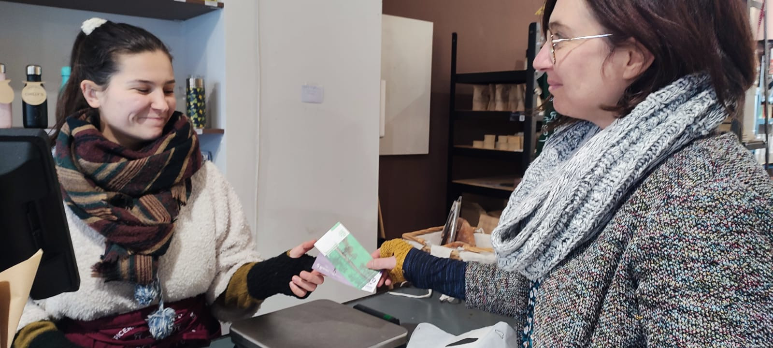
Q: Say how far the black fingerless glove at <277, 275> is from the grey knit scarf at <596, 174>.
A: 0.90 meters
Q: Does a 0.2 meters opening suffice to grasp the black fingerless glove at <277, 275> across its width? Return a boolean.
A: true
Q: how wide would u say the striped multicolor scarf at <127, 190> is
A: 0.33 meters
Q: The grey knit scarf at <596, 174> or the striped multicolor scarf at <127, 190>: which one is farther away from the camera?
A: the striped multicolor scarf
